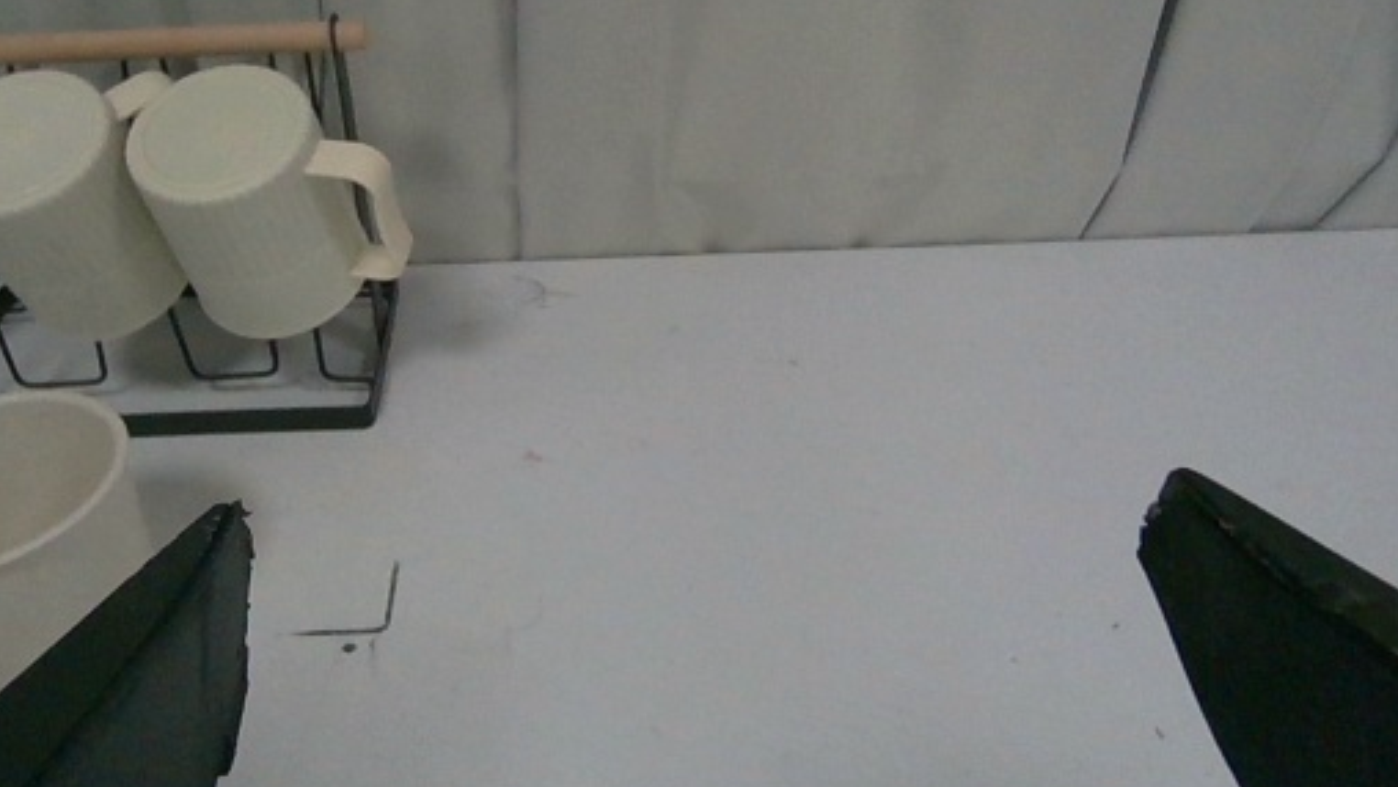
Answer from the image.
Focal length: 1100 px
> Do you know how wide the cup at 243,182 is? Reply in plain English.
85 mm or so.
